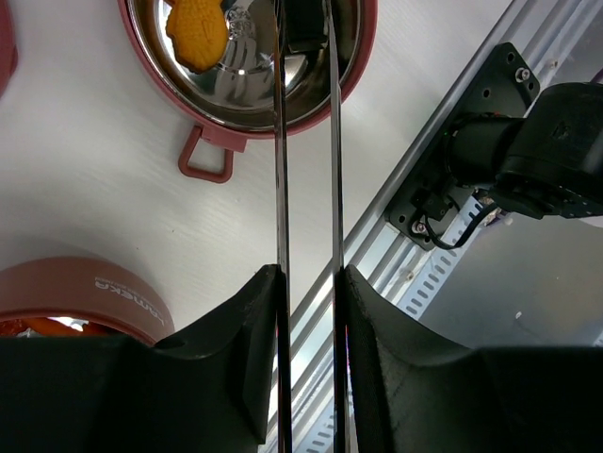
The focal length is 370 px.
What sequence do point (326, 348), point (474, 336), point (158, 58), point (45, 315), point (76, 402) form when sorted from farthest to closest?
point (474, 336) → point (326, 348) → point (158, 58) → point (45, 315) → point (76, 402)

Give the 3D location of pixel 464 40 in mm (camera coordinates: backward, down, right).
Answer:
(-328, -168, 142)

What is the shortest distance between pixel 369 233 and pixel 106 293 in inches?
8.90

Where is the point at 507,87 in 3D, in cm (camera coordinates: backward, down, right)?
(-35.0, -13.4, 19.3)

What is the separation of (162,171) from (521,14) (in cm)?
35.6

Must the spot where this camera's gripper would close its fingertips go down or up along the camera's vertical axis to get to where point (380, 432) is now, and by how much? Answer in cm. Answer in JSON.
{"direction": "down", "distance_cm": 1.9}

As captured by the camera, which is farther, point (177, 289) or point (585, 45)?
point (585, 45)

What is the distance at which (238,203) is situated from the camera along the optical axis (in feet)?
0.96

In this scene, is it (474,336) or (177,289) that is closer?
(177,289)

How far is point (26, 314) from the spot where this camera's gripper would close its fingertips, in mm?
137

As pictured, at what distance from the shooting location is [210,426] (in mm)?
60

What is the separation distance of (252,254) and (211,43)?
16.0 centimetres

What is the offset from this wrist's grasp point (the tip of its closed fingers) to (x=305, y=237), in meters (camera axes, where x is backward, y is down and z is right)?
(-0.175, -0.010, -0.001)

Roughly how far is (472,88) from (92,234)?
1.121 feet

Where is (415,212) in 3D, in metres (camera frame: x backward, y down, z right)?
(-0.352, -0.014, 0.104)

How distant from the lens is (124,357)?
0.04m

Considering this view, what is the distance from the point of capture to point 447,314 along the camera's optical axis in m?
0.42

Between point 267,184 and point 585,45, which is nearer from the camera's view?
point 267,184

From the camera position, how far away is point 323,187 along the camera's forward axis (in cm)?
31.7

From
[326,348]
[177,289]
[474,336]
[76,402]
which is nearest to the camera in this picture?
[76,402]

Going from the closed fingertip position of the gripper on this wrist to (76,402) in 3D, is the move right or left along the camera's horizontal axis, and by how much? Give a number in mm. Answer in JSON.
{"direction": "left", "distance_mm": 20}

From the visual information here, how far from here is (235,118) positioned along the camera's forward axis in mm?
229

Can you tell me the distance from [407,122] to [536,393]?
0.33 meters

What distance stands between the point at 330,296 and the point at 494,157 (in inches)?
7.32

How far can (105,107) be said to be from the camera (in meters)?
0.24

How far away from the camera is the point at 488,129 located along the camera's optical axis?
30.0cm

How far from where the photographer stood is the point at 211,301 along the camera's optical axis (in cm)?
30.8
